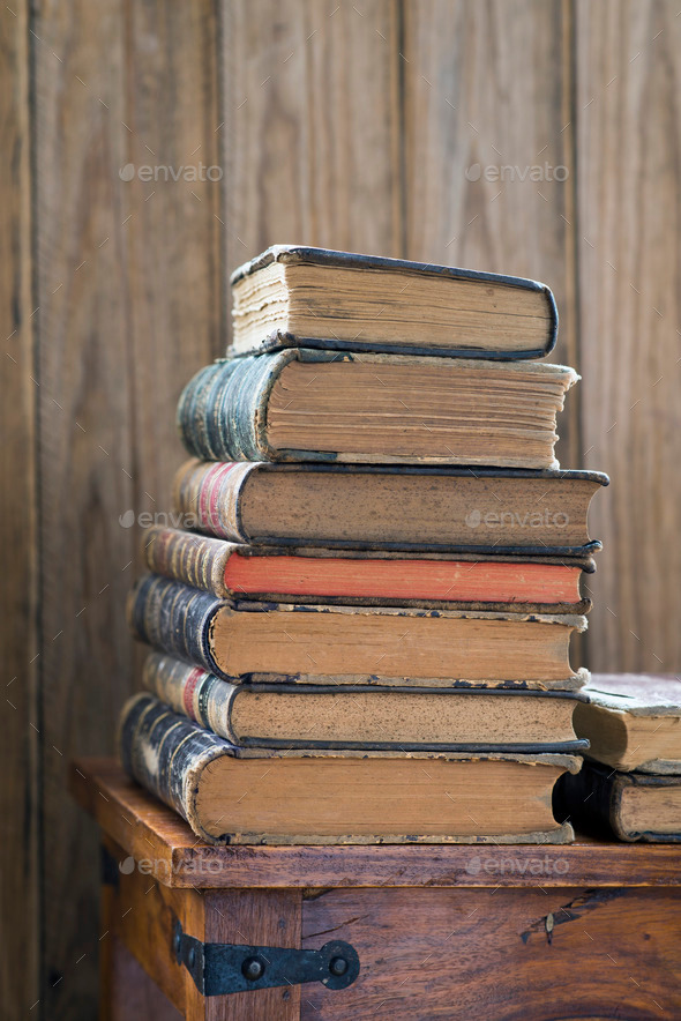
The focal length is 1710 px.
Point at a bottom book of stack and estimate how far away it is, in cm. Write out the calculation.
Location: (341, 785)
Opposite edges: (122, 761), (569, 824)
Span in the image = sqrt((569 - 122)^2 + (824 - 761)^2) = 451 px
True span: about 17.1 cm
Depth = focal length * true span / span in the image = 1710 * 17.1 / 451 = 64.8 cm
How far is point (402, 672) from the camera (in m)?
0.649
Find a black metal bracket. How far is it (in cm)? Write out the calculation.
Location: (261, 964)
Opposite edges: (176, 960), (358, 969)
Span in the image = sqrt((358 - 176)^2 + (969 - 960)^2) = 182 px
True span: about 6.8 cm
Depth = focal length * true span / span in the image = 1710 * 6.8 / 182 = 63.9 cm
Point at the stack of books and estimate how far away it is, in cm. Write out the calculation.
Location: (369, 565)
Opposite edges: (332, 842), (406, 265)
Span in the image = sqrt((406 - 332)^2 + (842 - 265)^2) = 582 px
True span: about 22.2 cm
Depth = focal length * true span / span in the image = 1710 * 22.2 / 582 = 65.2 cm
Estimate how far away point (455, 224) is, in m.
0.900
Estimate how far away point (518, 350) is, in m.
0.668
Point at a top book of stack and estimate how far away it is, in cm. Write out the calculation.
Location: (386, 307)
Opposite edges: (233, 296), (556, 319)
Span in the image = sqrt((556 - 233)^2 + (319 - 296)^2) = 324 px
True span: about 12.4 cm
Depth = focal length * true span / span in the image = 1710 * 12.4 / 324 = 65.4 cm
